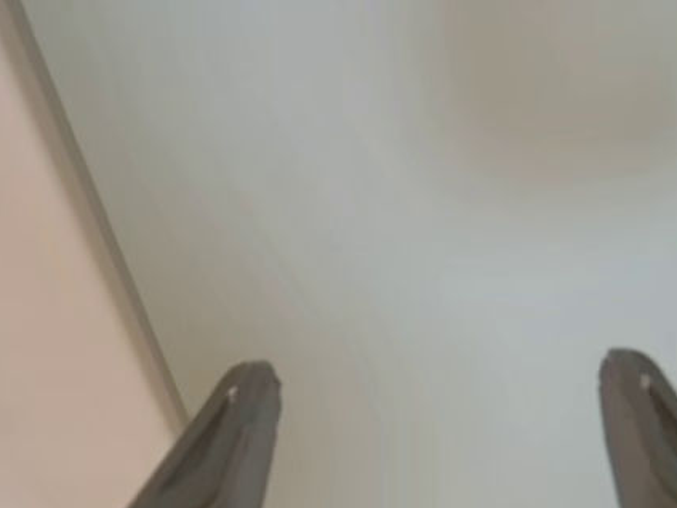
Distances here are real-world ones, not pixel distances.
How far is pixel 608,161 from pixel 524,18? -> 6.5 cm.
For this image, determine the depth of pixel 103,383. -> 37.9 cm.
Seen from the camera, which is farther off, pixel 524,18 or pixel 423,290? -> Pixel 423,290.
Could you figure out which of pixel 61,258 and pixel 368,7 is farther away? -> Pixel 61,258.
